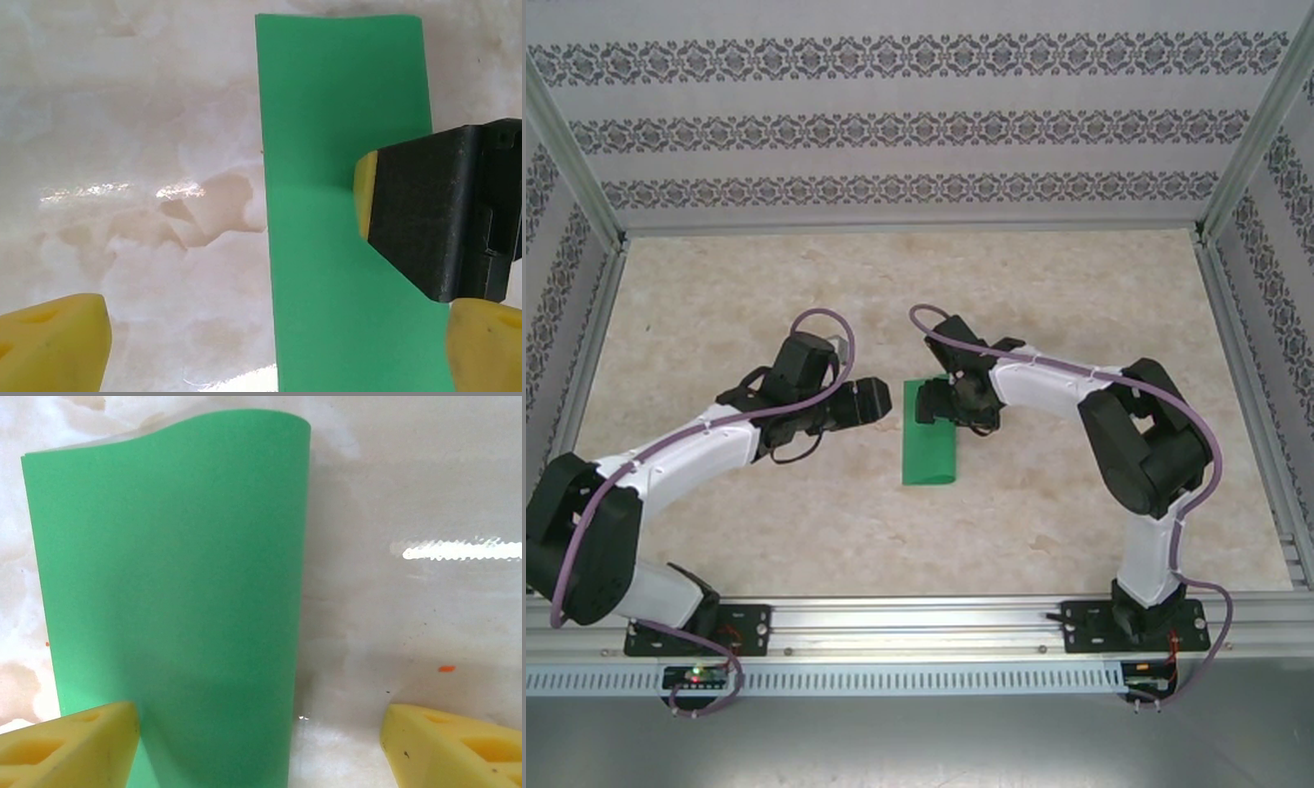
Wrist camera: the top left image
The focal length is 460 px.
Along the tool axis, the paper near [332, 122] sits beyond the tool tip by 13.6 centimetres.
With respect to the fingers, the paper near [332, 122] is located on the right.
